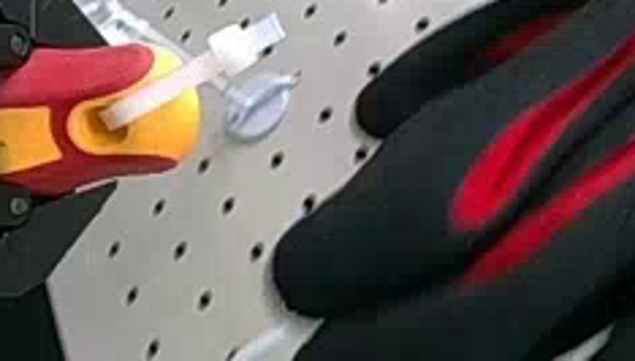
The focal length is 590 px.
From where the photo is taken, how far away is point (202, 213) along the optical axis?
27.2cm

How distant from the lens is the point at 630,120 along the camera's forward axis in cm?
6.9

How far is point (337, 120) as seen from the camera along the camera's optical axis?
25.5cm

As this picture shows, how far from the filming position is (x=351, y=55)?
0.875 feet

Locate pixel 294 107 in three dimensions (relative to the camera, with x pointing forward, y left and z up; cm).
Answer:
(27.0, 1.0, 3.4)

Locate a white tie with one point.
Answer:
[202, 69]

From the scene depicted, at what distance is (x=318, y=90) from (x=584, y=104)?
20.1 centimetres

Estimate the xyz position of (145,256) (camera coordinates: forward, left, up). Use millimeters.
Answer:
(278, 78, -34)

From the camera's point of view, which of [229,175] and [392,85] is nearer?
[392,85]

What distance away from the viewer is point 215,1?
1.094 feet

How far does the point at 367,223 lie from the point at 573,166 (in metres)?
0.026

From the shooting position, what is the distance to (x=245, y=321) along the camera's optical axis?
0.237 m

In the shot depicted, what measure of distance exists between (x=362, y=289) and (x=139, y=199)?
0.778ft

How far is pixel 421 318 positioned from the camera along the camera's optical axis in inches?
2.76

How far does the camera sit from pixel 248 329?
0.772ft

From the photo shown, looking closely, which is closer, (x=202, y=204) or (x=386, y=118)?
(x=386, y=118)

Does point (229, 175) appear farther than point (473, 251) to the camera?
Yes
